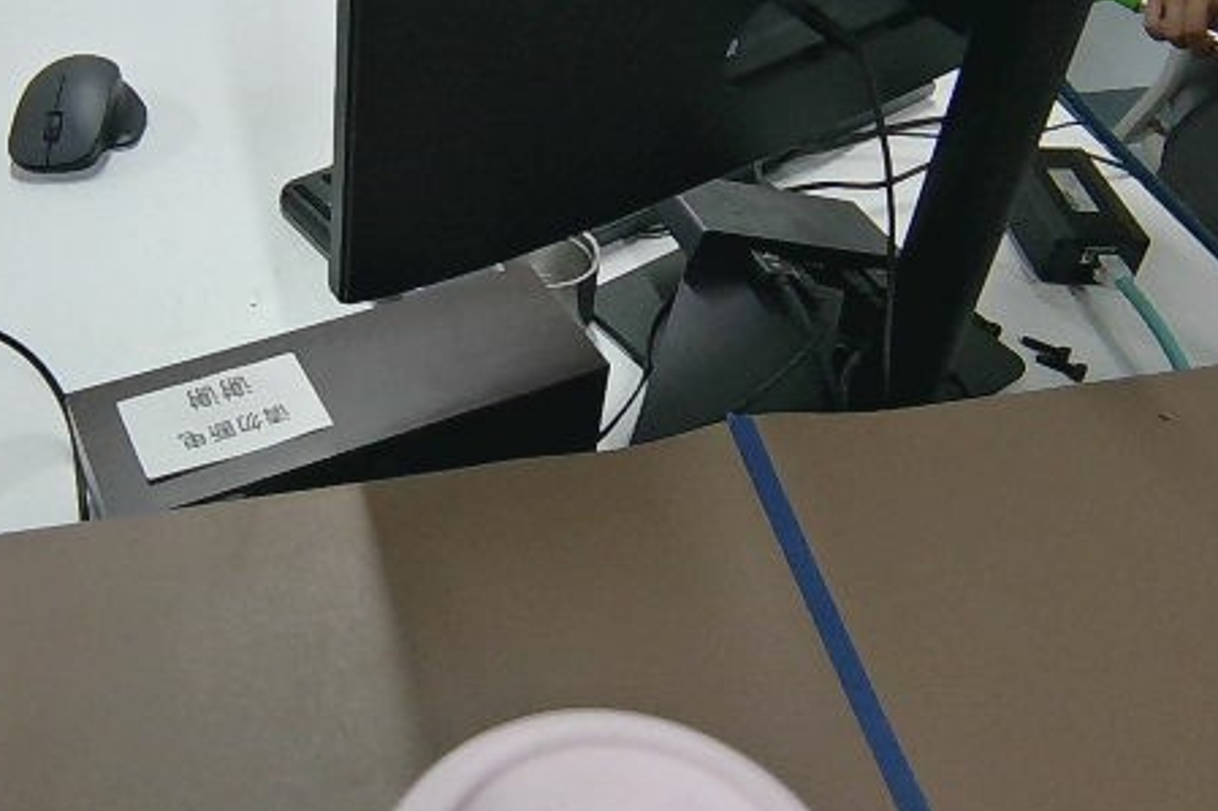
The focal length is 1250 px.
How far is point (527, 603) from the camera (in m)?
0.427
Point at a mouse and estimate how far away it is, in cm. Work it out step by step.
Position in the image: (80, 109)
Edge pixels: (9, 147), (126, 85)
Apparent span = √((126 - 9)² + (147 - 85)²) = 132 px
True span ≈ 8.2 cm
Distance from the camera = focal length × true span / apparent span = 1250 × 8.2 / 132 = 77.7 cm
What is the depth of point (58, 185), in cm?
75.3
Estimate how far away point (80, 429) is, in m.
0.523
